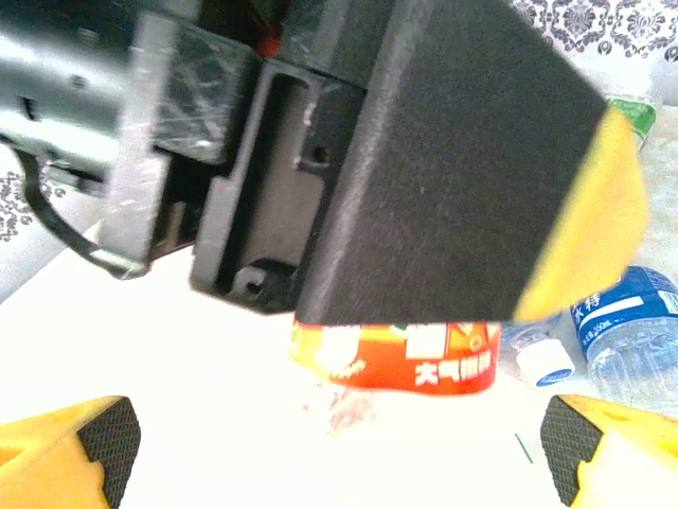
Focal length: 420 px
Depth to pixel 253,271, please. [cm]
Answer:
The camera is 7.3 centimetres from pixel 253,271.
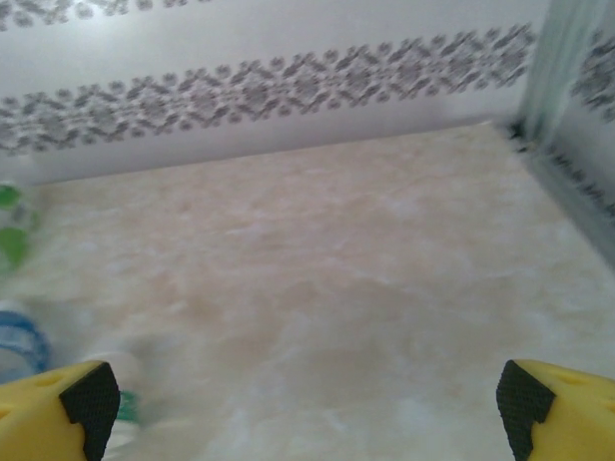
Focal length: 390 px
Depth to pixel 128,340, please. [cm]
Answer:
The camera is 31.1 centimetres from pixel 128,340.
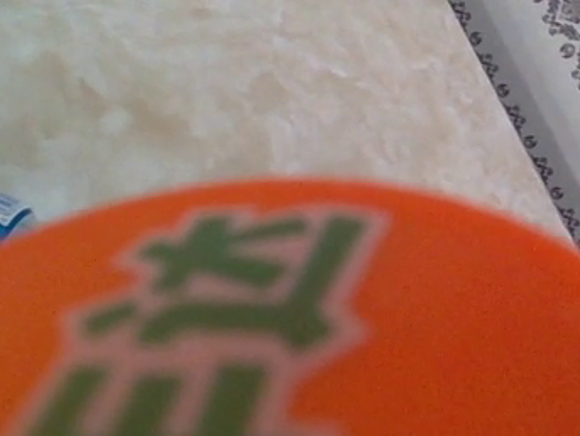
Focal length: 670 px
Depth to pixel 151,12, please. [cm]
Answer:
The camera is 39.4 centimetres from pixel 151,12.
